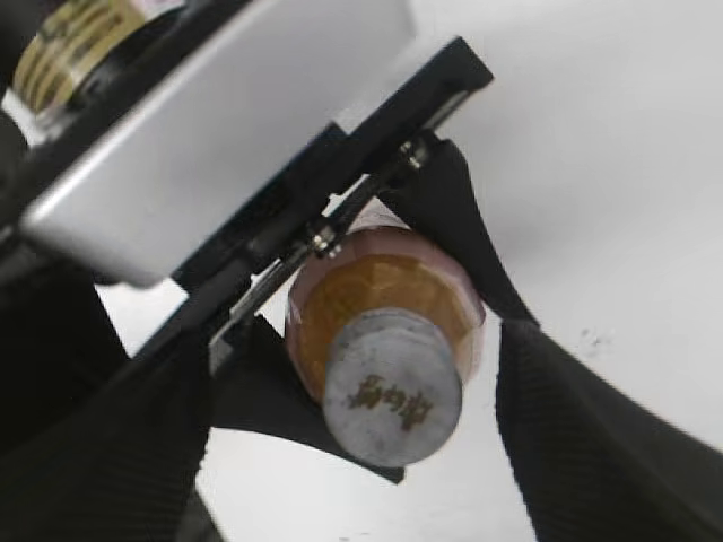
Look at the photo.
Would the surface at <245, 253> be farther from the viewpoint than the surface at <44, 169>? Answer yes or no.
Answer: Yes
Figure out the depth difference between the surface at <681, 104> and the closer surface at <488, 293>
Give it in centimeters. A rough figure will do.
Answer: 15 centimeters
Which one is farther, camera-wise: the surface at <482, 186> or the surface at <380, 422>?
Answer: The surface at <482, 186>
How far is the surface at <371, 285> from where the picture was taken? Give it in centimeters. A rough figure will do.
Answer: 15 centimeters
